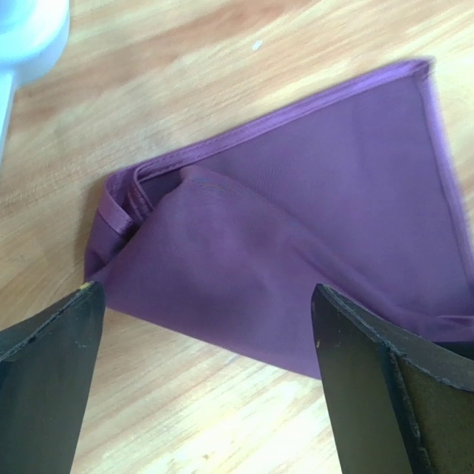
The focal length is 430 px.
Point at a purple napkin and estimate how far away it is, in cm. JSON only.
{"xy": [311, 199], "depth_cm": 22.6}
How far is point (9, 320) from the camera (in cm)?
17.7
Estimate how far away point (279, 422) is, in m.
0.23
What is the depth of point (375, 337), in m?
0.10
